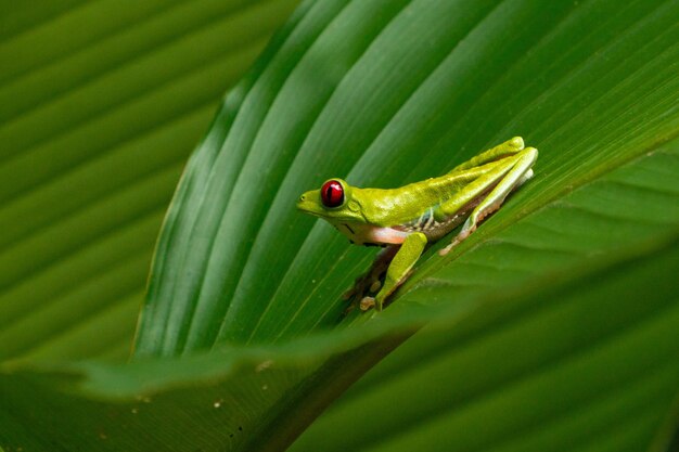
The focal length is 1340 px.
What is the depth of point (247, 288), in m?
0.29
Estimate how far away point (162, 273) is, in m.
0.30
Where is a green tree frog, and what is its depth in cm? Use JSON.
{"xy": [419, 212], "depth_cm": 29.7}
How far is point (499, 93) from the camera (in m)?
0.29
